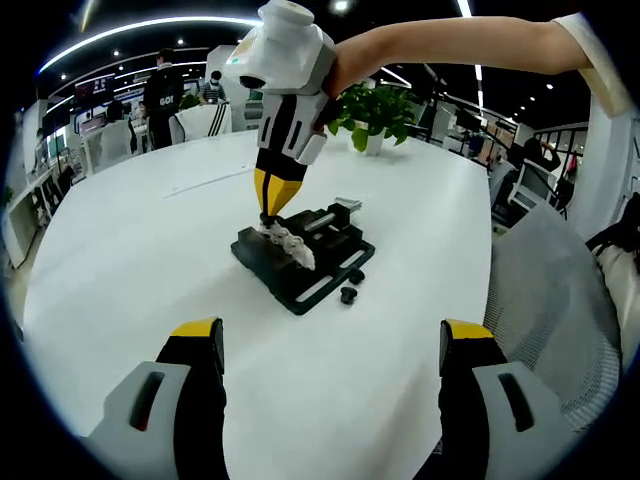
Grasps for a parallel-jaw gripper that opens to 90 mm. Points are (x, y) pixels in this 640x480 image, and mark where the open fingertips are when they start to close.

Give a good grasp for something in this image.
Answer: [[334, 309], [359, 288]]

